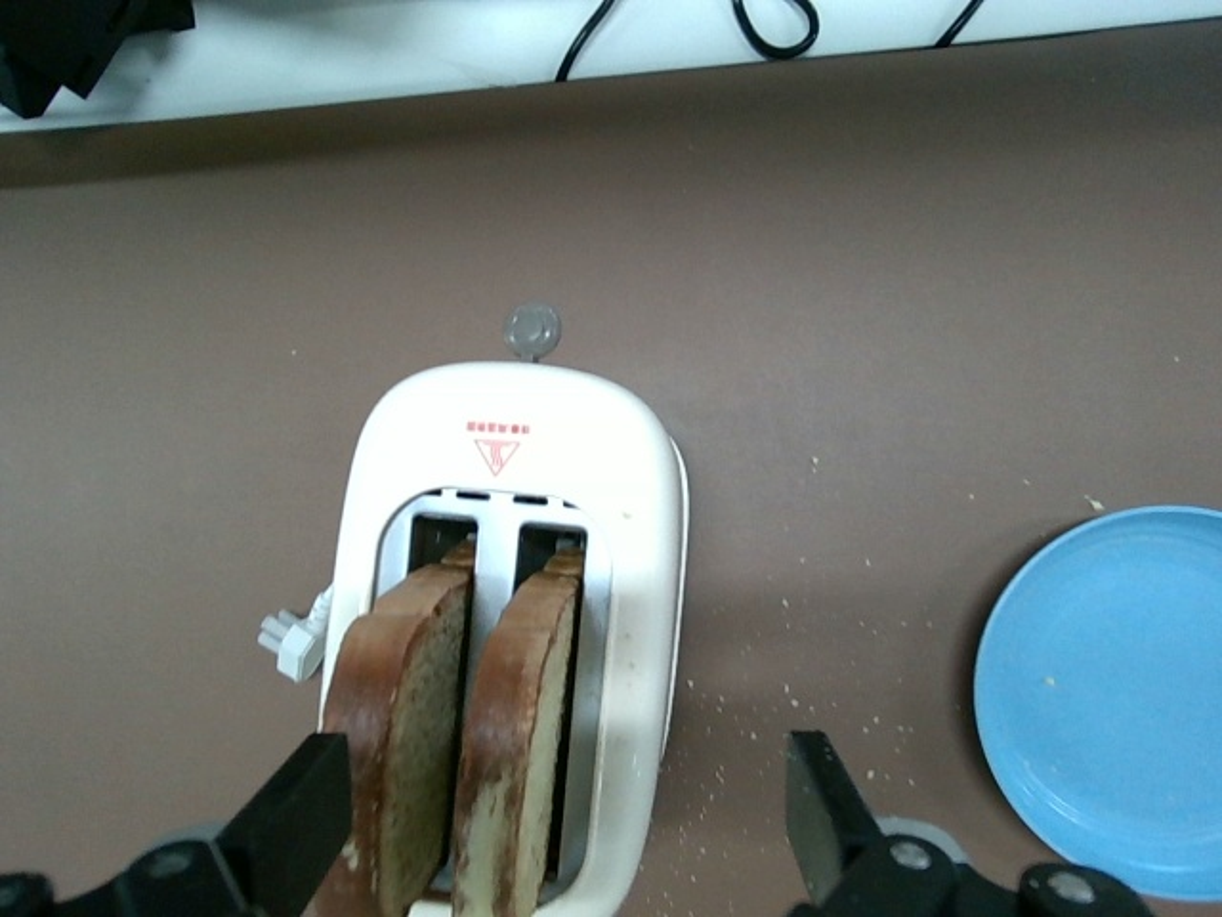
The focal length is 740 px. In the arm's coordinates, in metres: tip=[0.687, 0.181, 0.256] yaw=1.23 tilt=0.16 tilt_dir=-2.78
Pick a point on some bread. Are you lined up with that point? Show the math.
Bread: pixel (516, 711)
Where the gripper would land: (618, 650)
Error right in the image: about -0.021 m
Error up in the image: about -0.002 m
Image right, in the arm's axes = (cos(yaw), sin(yaw)) = (cos(1.23), sin(1.23)) = (0.334, 0.942)
Image up, in the arm's axes = (-sin(yaw), cos(yaw)) = (-0.942, 0.334)
Move = error right * image right + error up * image up = -0.021 * (0.334, 0.942) + (-0.002) * (-0.942, 0.334) = (-0.005, -0.020) m
Target = tip + move = (0.687, 0.181) + (-0.005, -0.020) = (0.682, 0.161) m
Distance to move = sqrt((-0.005)^2 + (-0.020)^2) = 0.021 m
Lined up (within 0.02 m)? 0.021 >= 0.02, so no
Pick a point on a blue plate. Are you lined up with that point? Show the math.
Blue plate: pixel (1100, 644)
Where the gripper would land: (618, 650)
Error right in the image: about 0.244 m
Error up in the image: about -0.030 m
Image right, in the arm's axes = (cos(yaw), sin(yaw)) = (cos(1.23), sin(1.23)) = (0.334, 0.942)
Image up, in the arm's axes = (-sin(yaw), cos(yaw)) = (-0.942, 0.334)
Move = error right * image right + error up * image up = 0.244 * (0.334, 0.942) + (-0.030) * (-0.942, 0.334) = (0.110, 0.220) m
Target = tip + move = (0.687, 0.181) + (0.110, 0.220) = (0.797, 0.401) m
Distance to move = sqrt(0.110^2 + 0.220^2) = 0.246 m
Lined up (within 0.02 m)? 0.246 >= 0.02, so no
